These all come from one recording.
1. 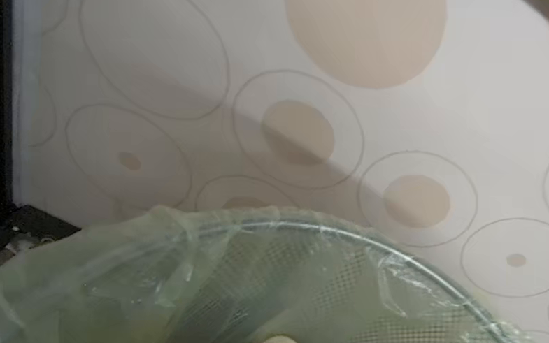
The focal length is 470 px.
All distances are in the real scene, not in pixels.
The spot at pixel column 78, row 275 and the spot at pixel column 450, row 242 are 315 mm apart.
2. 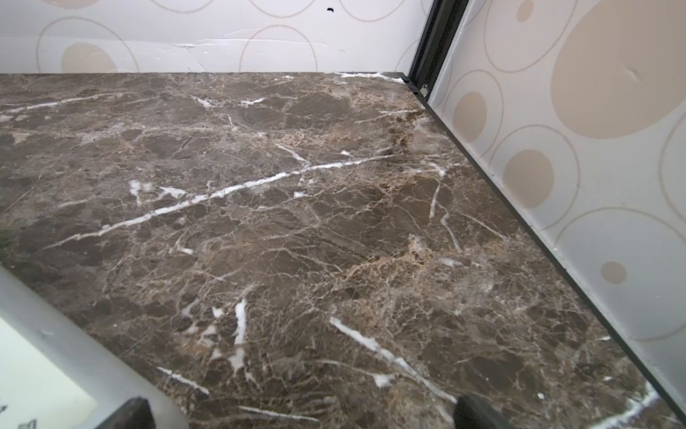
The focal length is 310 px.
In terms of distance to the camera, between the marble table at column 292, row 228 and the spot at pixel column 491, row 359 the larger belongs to the marble table at column 292, row 228.
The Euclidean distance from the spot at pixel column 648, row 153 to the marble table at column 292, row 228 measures 271 mm.
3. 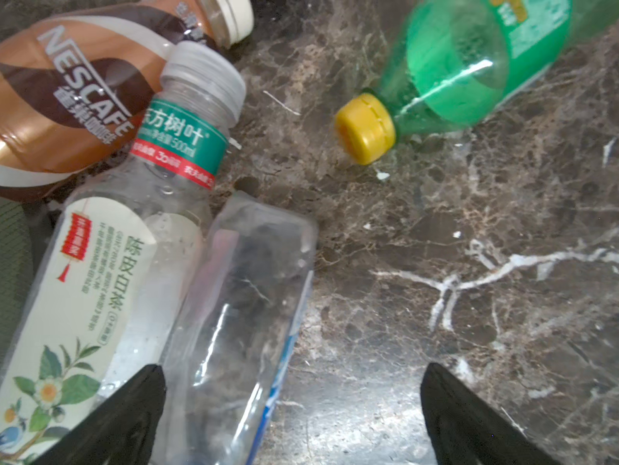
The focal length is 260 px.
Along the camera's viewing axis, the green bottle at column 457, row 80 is 121 mm out.
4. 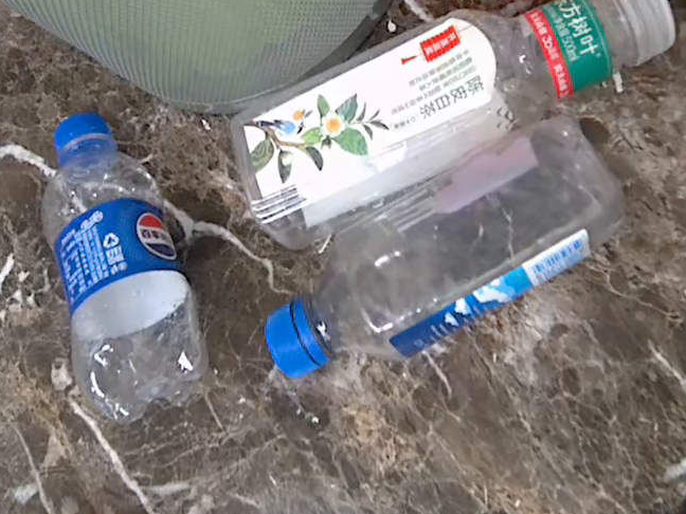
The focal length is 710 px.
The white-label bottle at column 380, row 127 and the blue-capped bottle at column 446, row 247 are 57 mm apart.
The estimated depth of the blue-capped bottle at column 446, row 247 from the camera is 296 mm.
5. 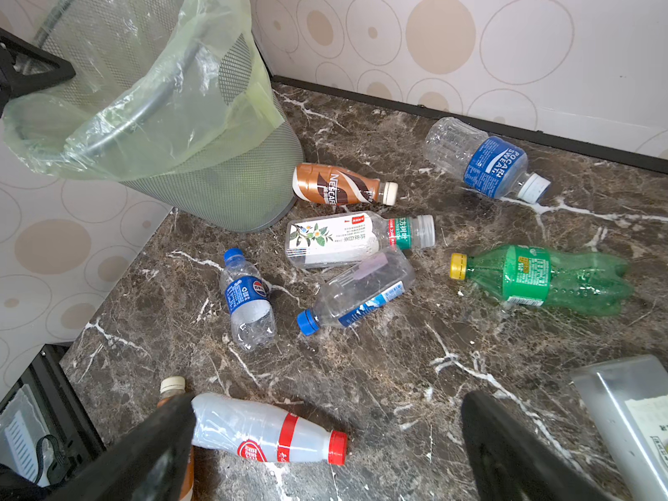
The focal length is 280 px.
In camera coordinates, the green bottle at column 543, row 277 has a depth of 293 mm.
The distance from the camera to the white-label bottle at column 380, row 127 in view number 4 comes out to 308 mm.
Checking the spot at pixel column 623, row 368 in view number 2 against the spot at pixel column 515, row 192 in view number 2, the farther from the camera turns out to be the spot at pixel column 515, row 192 in view number 2.
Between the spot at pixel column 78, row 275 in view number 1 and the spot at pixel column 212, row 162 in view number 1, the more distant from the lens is the spot at pixel column 212, row 162 in view number 1.
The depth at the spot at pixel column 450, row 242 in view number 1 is 403 mm.
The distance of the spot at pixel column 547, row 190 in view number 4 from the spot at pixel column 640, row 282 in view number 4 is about 71 mm.
